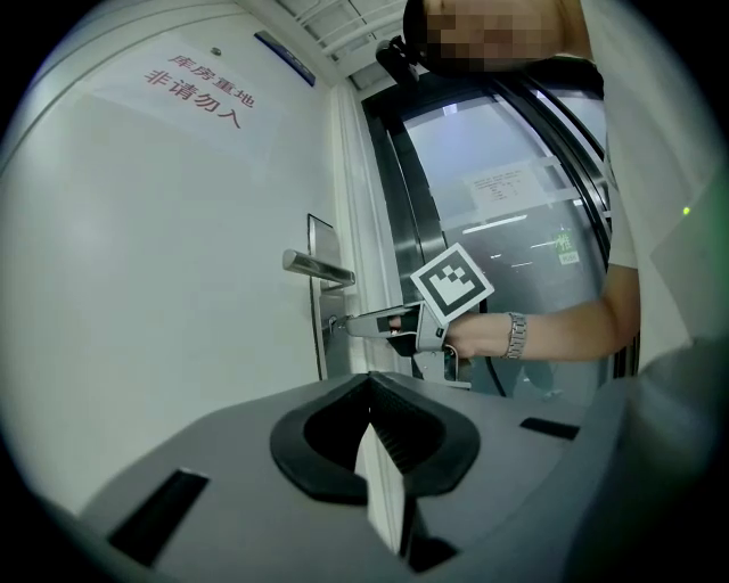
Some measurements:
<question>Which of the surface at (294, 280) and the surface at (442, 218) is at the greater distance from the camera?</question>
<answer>the surface at (442, 218)</answer>
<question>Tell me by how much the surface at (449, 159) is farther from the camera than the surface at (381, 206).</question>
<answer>5.3in</answer>
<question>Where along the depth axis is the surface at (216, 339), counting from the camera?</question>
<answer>5.5in</answer>
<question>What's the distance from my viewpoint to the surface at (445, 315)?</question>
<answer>6.4in</answer>
